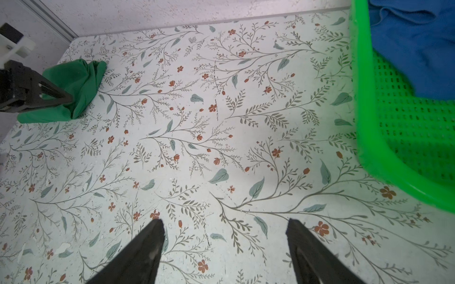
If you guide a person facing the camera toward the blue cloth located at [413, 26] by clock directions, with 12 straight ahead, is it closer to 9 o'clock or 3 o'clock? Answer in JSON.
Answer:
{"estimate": "9 o'clock"}
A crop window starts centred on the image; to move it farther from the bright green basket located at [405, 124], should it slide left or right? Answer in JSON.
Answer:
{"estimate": "left"}
